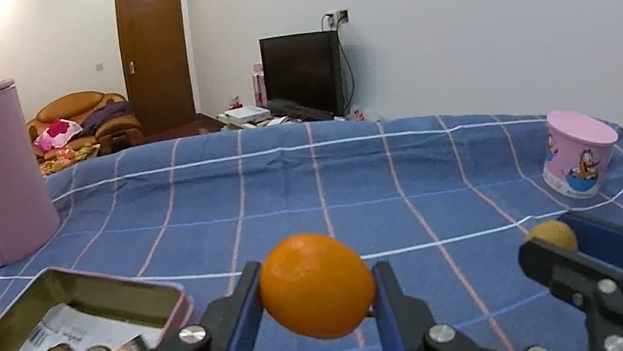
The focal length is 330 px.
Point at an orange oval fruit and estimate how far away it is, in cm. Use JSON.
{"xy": [316, 285], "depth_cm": 9.5}
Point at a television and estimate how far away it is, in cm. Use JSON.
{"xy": [300, 64], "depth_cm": 175.3}
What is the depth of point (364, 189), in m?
0.37
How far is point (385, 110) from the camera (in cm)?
155.4
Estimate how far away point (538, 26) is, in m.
0.80
